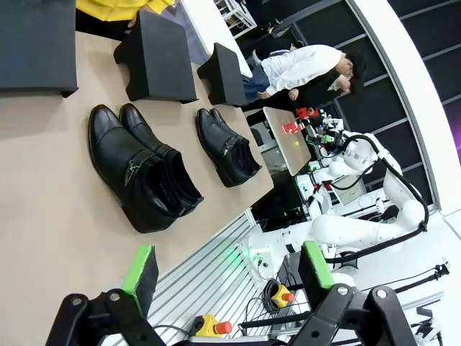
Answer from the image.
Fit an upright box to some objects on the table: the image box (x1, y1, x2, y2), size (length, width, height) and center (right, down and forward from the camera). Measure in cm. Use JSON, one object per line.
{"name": "black leather shoe", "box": [89, 105, 184, 233], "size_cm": [25.4, 6.9, 9.4], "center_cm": [-18.8, -1.4, 44.8]}

